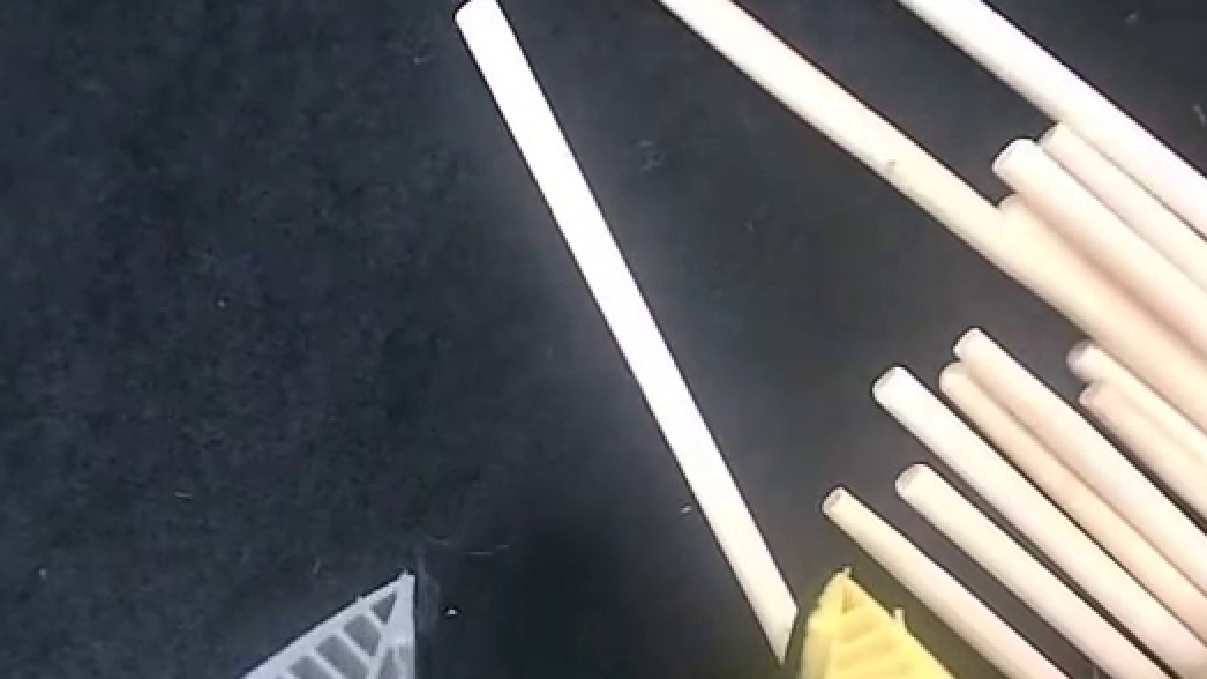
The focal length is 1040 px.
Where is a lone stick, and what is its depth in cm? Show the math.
Location: (621, 322)
Edge pixels: (471, 0), (788, 636)
Size in pixels = √((788 − 471)² + (636 − 0)²) = 711 px
Real size ≈ 9.8 cm
Distance = focal length × real size ÷ size in pixels = 1040 × 9.8 ÷ 711 = 14.3 cm
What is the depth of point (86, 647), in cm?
14.4
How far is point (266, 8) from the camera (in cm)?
13.9
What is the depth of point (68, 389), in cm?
14.1
